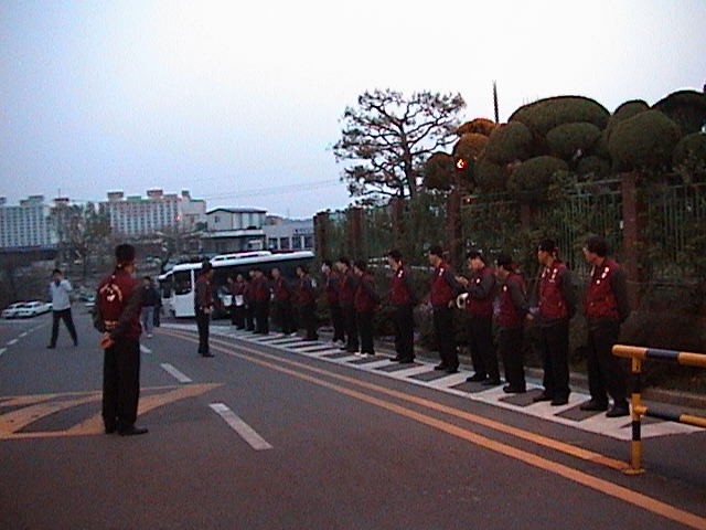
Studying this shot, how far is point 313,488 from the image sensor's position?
24.7 feet

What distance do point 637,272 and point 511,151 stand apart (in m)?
7.78

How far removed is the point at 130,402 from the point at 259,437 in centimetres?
147

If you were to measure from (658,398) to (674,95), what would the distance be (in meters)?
10.7

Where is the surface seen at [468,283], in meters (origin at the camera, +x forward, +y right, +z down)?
(14.19, 1.64, 0.26)

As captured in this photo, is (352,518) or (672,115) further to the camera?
(672,115)

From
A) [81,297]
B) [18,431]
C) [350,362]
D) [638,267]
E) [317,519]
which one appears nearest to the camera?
[317,519]

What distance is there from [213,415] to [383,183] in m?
24.5

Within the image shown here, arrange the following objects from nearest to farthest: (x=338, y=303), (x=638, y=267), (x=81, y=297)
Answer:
(x=638, y=267)
(x=338, y=303)
(x=81, y=297)

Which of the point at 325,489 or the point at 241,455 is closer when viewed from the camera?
the point at 325,489

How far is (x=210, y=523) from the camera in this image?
663 cm

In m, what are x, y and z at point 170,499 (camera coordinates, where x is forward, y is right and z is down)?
(7.35, -1.35, 1.73)

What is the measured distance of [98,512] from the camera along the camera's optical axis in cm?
704

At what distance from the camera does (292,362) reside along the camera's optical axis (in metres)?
17.6

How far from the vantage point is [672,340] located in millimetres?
12133

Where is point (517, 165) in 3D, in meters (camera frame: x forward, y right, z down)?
(21.02, 3.48, -2.11)

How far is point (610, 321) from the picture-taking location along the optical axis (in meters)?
10.4

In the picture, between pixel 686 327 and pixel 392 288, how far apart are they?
5685 millimetres

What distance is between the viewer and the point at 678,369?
11906 mm

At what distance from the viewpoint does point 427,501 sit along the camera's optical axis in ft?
23.2

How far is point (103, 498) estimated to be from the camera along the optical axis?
7.46 meters

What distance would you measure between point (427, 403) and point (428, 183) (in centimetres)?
1666

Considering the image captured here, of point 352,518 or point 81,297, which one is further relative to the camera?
point 81,297
